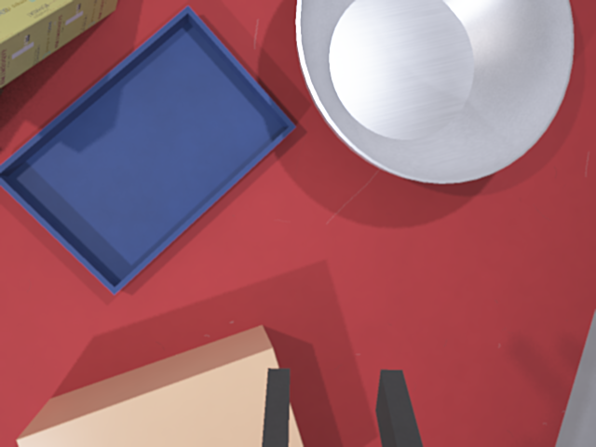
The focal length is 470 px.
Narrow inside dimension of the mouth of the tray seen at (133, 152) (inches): 5 inches
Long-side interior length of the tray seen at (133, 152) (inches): 7 inches
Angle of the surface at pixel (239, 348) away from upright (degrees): 0 degrees
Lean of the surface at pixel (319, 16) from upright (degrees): 38 degrees
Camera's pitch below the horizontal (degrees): 79 degrees
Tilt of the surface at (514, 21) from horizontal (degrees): 56 degrees
